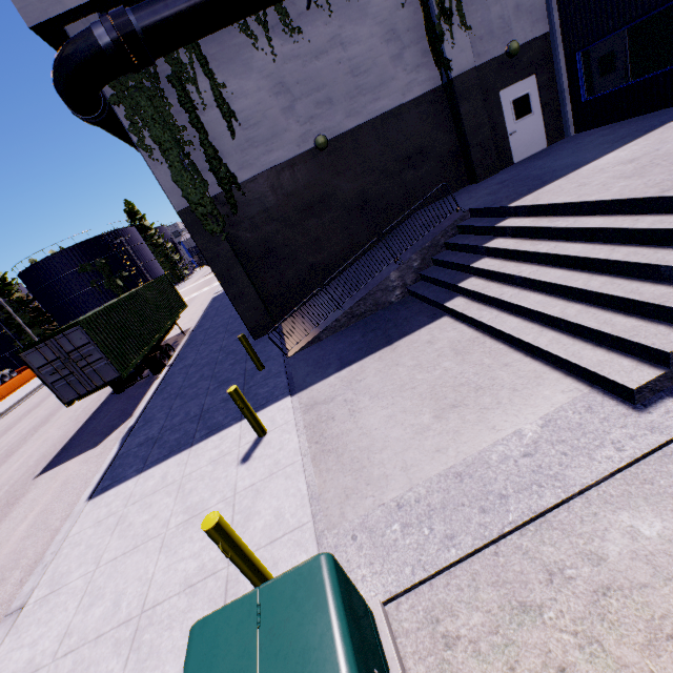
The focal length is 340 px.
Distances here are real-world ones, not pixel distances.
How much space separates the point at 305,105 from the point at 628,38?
32.0ft

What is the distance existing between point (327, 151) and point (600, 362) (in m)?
10.4

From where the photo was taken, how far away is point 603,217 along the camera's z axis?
5.86 metres

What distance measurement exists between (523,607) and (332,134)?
12.6 metres

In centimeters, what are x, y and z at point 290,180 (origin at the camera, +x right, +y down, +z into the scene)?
(-157, -535, 1153)

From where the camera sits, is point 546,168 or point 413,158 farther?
point 413,158

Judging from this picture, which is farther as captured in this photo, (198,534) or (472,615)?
(198,534)

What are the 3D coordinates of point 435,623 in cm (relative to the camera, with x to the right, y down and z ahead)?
(91, 264, 310)

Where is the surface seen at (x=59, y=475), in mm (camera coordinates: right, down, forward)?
(-8324, 4186, 10109)

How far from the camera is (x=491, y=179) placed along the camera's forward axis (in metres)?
12.0

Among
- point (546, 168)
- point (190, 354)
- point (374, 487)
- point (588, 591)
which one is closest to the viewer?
point (588, 591)

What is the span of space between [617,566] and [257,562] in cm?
350

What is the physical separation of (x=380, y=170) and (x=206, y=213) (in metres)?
6.20

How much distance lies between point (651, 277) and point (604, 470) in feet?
9.62

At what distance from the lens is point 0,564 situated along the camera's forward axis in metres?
7.31

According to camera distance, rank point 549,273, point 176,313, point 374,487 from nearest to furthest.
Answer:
point 374,487, point 549,273, point 176,313

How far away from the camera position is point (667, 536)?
115 inches

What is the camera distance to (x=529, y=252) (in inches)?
262

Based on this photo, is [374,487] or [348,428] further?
[348,428]

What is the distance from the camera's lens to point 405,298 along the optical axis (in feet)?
32.6

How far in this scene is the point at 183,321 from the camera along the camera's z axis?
25.5m

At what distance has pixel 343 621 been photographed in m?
2.35

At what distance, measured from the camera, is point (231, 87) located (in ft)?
34.0
